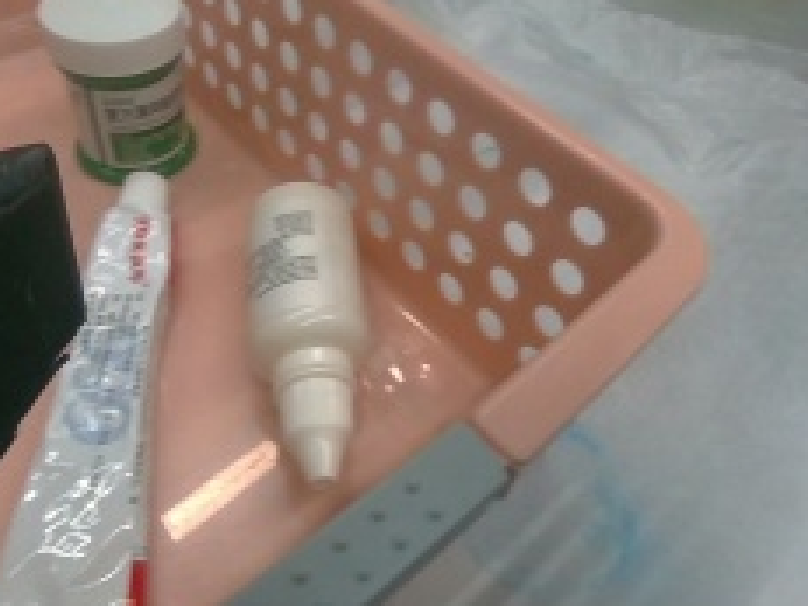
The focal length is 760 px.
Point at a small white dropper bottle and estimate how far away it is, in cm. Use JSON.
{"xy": [306, 313], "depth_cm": 18.0}
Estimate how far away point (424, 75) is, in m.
0.179
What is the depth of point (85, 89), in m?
0.222
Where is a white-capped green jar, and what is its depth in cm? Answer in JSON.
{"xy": [113, 75], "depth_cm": 21.7}
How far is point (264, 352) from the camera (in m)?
0.181
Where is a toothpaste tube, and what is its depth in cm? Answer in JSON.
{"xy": [96, 411], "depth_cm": 17.5}
